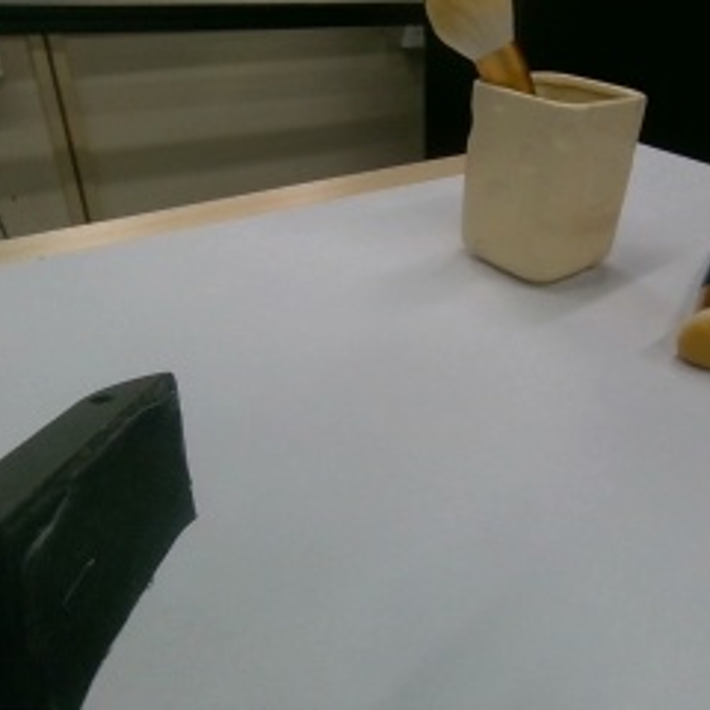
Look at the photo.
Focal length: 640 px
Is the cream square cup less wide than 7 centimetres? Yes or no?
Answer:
No.
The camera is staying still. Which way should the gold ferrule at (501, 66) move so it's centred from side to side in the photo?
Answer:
Left.
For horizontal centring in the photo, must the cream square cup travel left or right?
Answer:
Left.
